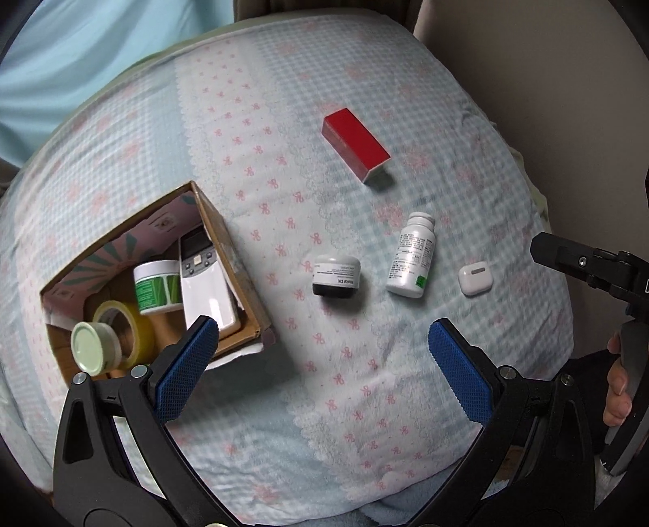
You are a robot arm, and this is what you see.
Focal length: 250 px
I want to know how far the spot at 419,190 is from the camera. 34.6 cm
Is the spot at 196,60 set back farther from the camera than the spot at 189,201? yes
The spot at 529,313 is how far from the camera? 31.1 cm
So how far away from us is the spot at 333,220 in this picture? 32.8 cm
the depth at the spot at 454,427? 26.6 cm
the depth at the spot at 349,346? 29.4 cm
